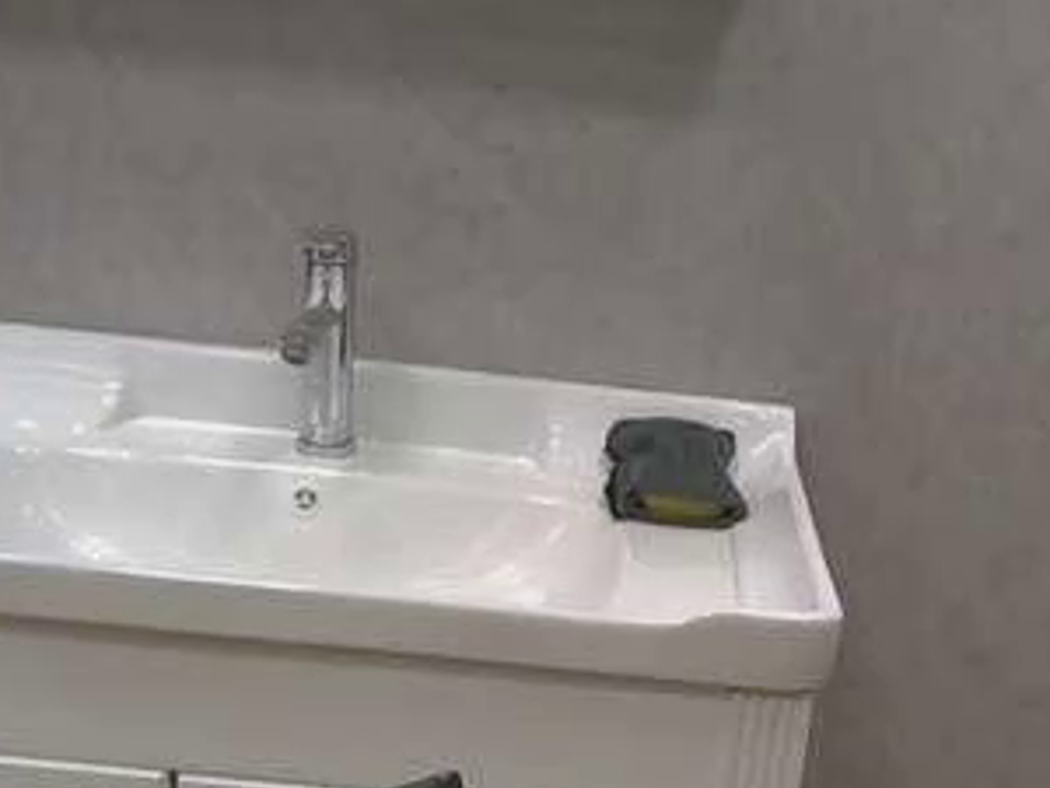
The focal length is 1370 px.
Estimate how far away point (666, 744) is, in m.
0.773
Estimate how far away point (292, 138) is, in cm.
112.4
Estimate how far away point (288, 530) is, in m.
1.069
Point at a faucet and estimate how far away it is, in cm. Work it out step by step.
Location: (313, 344)
Endpoints: (316, 229), (316, 457)
Size in the image = 457 - 229 = 228 px
Real size ~ 18.8 cm
Depth = focal length * real size / size in the image = 1370 * 18.8 / 228 = 113.0 cm
